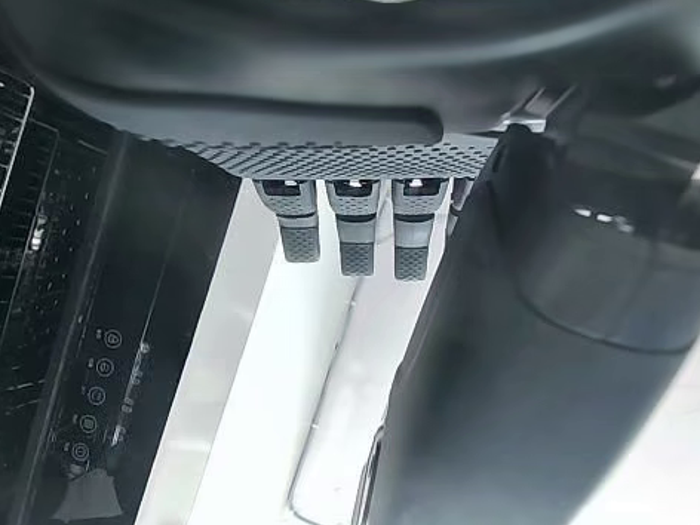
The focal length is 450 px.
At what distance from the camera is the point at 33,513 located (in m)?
0.40

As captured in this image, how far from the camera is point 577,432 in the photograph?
0.06 metres

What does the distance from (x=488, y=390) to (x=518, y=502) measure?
2.2 centimetres

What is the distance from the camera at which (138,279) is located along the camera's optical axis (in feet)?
1.25

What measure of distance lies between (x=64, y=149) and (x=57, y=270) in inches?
3.98

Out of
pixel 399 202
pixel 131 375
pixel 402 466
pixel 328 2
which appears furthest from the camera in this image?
pixel 131 375

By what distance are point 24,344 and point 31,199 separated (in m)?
0.12

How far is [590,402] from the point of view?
0.193 feet

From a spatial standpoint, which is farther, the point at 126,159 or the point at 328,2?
the point at 126,159

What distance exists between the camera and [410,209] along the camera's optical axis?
16.0cm

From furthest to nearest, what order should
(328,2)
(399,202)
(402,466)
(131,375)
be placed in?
(131,375) → (399,202) → (402,466) → (328,2)

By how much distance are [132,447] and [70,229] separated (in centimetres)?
18.6

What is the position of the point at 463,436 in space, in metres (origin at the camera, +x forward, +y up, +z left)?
(0.068, -0.027, -0.018)

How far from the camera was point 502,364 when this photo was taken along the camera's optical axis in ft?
0.20

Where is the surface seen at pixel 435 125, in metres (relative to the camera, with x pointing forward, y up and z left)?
(0.061, 0.019, -0.012)

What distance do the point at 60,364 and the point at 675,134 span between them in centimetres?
45.1

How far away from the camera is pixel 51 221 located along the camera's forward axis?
39.4 cm

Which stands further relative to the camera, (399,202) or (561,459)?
(399,202)

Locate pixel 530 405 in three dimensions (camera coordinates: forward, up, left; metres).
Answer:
(0.062, -0.020, -0.026)

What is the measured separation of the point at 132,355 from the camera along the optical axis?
0.38 m

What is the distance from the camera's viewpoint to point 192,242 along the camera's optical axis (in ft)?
1.23

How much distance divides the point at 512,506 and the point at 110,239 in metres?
0.39
